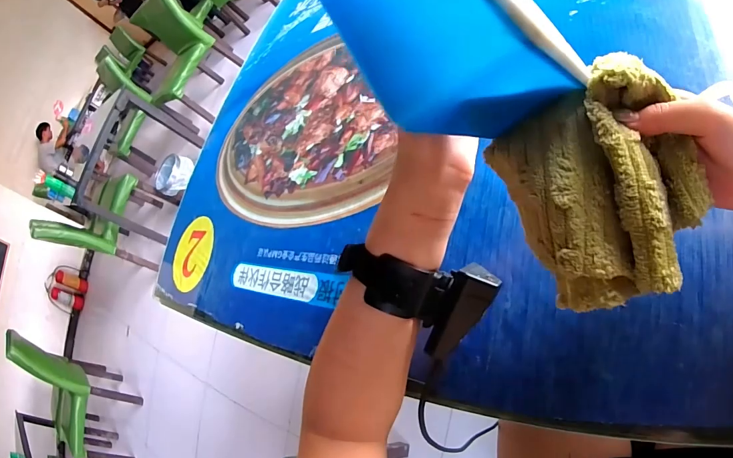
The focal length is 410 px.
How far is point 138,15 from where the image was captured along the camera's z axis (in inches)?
88.96

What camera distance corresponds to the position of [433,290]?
287mm

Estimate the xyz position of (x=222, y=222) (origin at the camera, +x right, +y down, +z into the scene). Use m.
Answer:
(-0.218, -0.011, 0.594)

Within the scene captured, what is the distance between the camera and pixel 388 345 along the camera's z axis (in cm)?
28.2

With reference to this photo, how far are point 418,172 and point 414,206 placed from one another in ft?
0.072

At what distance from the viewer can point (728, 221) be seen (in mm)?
217

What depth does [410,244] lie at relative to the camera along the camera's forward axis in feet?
0.889

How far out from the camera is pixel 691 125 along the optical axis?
0.155 metres

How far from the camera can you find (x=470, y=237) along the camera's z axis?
0.342 metres

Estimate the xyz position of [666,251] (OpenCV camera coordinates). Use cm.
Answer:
(14.5, 1.1, 16.2)

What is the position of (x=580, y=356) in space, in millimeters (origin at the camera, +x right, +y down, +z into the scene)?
(150, 93, 256)

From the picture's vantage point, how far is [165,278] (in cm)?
65.6

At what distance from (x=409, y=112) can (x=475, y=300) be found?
6.28 inches

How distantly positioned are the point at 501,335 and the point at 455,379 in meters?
0.052

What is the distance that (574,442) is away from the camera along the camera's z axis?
1.305ft

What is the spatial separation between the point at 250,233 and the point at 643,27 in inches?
20.80
